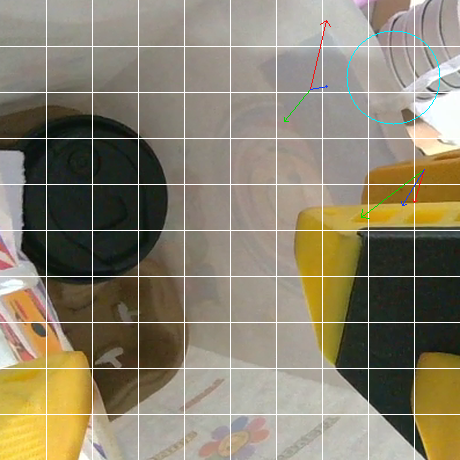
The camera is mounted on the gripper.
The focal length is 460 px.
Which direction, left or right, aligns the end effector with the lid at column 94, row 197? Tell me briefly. To center on the lid at column 94, row 197, the arm must translate left.
